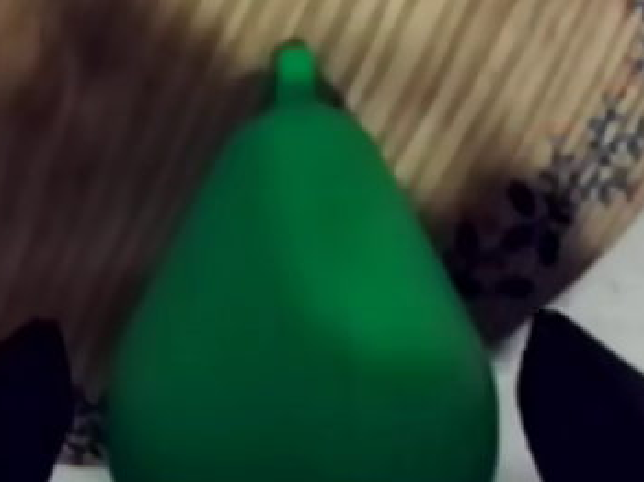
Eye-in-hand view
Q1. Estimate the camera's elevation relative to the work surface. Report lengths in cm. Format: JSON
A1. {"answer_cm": 13.2}

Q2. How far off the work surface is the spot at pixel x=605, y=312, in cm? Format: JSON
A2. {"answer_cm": 0.0}

